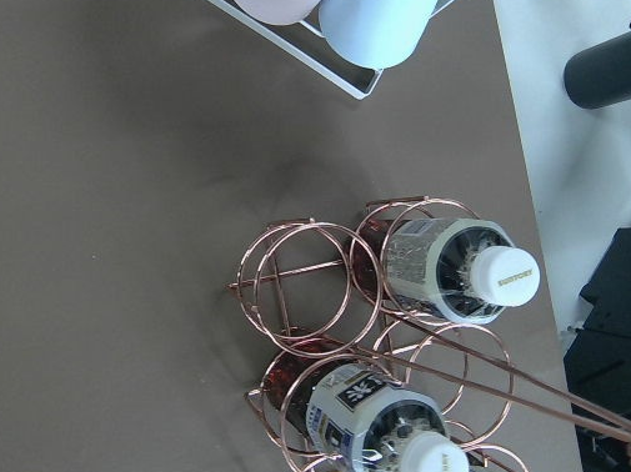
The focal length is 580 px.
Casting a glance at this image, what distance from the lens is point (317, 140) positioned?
1.619 ft

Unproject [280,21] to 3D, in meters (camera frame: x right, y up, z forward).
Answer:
(-0.024, 0.148, 0.399)

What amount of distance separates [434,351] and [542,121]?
0.326 metres

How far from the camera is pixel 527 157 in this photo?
0.675 meters

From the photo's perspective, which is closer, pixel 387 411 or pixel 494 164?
pixel 387 411

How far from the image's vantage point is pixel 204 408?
1.519 ft

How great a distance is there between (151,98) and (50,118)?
7.6 centimetres

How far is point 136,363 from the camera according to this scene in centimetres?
44.7

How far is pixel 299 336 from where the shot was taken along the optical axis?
0.458 meters

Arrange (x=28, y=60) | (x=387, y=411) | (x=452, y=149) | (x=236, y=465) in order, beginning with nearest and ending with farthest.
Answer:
(x=387, y=411) → (x=28, y=60) → (x=236, y=465) → (x=452, y=149)

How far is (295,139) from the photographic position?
1.598 feet

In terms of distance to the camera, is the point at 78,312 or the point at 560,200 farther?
the point at 560,200

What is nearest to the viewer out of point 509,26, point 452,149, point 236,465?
point 236,465

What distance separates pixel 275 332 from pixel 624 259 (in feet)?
1.423

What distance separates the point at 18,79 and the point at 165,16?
12.1 centimetres

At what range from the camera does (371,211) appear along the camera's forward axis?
47.1cm

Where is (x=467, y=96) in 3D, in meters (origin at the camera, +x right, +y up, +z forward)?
(0.141, 0.129, 0.538)

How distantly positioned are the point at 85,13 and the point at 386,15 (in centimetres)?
23.3

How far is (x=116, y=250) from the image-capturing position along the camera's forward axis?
17.43 inches

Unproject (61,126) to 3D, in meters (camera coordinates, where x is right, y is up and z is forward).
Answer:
(-0.190, 0.082, 0.431)

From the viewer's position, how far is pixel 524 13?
26.57 inches

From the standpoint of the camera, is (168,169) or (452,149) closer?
(168,169)

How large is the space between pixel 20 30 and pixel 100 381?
269 mm
